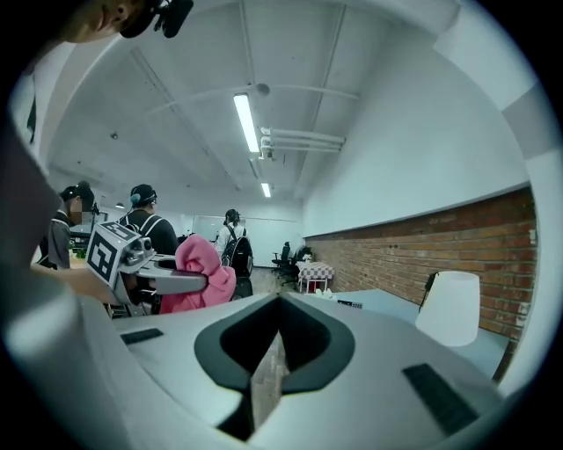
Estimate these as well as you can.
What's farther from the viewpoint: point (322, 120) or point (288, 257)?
point (288, 257)
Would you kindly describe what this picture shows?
It is a fisheye view past a grey gripper into a white-ceilinged room with a brick lower wall on the right, a white chair, a pink cloth, and several people in dark headgear on the left.
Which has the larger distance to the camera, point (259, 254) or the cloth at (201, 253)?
point (259, 254)
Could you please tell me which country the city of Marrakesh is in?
Marrakesh is in Morocco.
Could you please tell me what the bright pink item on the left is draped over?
It is draped over a grey gripper-like device with a black-and-white square marker at its end.
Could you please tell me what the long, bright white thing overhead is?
It is a ceiling light.
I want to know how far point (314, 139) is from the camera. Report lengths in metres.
1.89 m
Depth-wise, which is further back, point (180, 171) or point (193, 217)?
point (193, 217)
